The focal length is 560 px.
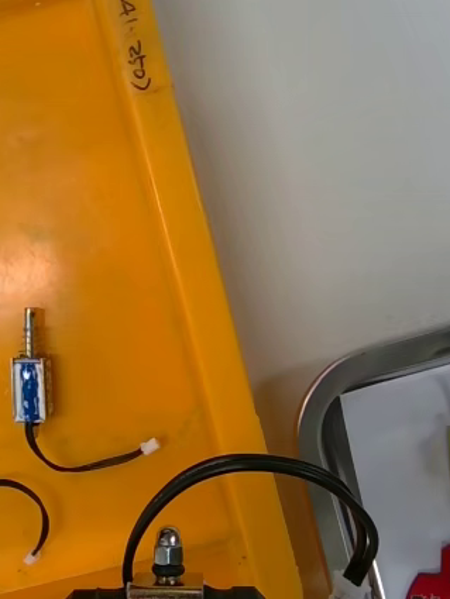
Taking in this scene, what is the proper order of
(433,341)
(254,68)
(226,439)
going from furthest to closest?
1. (254,68)
2. (433,341)
3. (226,439)

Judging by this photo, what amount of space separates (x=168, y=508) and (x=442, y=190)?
0.655 ft

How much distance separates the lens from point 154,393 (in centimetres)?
26.3

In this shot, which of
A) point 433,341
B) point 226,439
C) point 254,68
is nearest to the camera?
point 226,439

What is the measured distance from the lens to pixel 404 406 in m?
0.272

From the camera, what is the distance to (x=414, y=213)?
273mm

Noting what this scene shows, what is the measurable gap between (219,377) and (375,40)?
6.95 inches

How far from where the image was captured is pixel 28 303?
25.6 centimetres

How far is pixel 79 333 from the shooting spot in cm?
25.9

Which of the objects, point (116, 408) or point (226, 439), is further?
point (116, 408)

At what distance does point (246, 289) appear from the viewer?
10.49 inches

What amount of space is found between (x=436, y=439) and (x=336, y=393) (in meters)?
0.067

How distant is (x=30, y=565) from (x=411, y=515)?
0.626 feet

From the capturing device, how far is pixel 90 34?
0.257 metres

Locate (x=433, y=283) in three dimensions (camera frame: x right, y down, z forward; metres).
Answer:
(0.098, -0.007, 0.274)

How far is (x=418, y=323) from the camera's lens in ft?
0.897

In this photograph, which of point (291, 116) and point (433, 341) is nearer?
point (433, 341)

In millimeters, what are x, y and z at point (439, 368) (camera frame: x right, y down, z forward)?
(101, 33, 272)

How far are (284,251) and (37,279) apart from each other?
117 millimetres

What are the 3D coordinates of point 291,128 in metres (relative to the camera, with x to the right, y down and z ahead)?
(0.030, -0.078, 0.267)

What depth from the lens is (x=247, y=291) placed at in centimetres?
26.7

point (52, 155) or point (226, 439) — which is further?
point (52, 155)

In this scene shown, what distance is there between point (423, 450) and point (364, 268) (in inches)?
3.65
